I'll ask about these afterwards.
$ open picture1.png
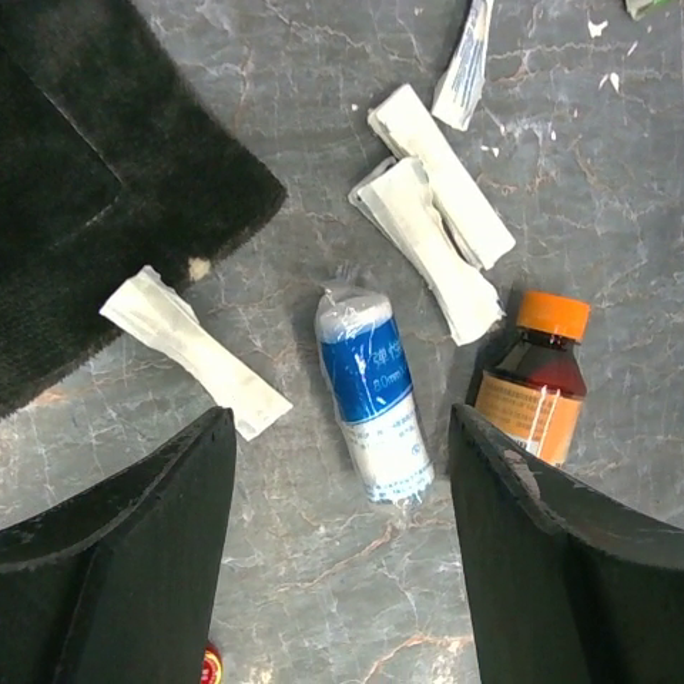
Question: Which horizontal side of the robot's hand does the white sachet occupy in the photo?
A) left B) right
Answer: A)

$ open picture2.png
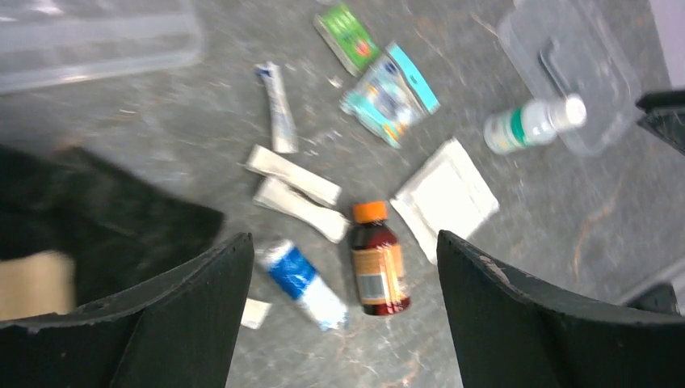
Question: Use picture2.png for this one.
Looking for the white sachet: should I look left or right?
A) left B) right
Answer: B)

